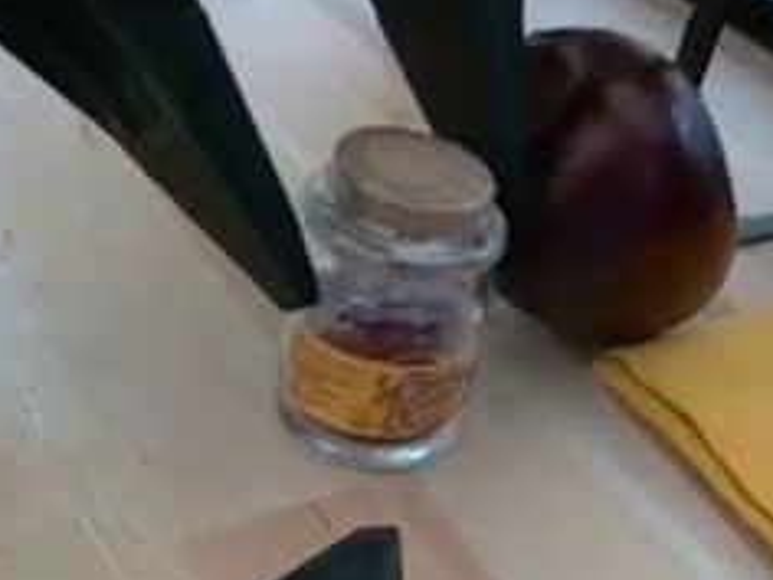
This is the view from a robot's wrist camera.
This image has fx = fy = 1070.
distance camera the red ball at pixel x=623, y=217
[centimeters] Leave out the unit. 23.2
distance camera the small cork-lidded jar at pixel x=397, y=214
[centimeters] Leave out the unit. 19.6
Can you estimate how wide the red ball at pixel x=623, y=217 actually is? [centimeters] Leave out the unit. 4.6
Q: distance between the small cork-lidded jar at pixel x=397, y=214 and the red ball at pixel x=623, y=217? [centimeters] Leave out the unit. 5.8
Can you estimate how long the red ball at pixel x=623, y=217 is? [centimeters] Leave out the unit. 6.9
